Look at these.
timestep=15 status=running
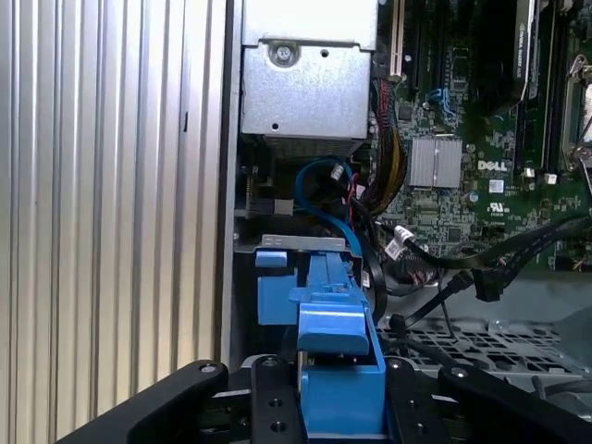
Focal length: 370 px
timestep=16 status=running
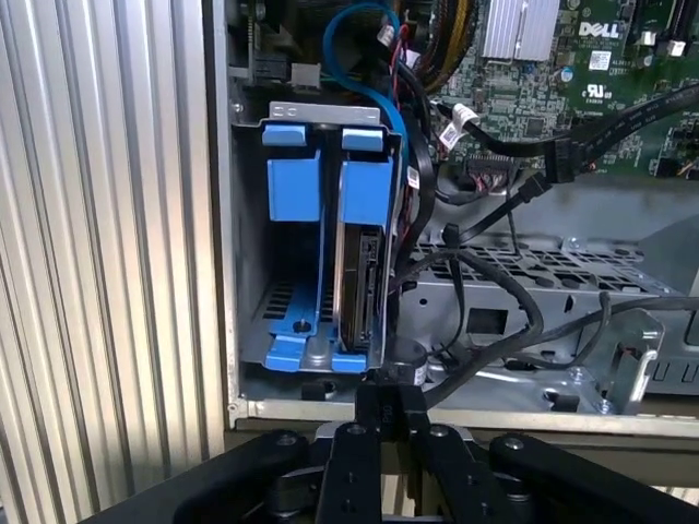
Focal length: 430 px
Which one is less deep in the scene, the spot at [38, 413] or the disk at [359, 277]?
The disk at [359, 277].
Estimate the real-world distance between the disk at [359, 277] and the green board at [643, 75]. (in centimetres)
25.2 cm.
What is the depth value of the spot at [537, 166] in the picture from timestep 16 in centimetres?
31.0 cm.
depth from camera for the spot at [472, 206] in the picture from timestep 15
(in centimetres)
32.6 cm.
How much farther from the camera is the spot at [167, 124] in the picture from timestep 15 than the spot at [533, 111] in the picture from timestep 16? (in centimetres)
4.6 cm.
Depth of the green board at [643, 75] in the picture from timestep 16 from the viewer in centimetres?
28.8 cm.
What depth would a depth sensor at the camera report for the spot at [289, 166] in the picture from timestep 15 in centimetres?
26.9 cm.
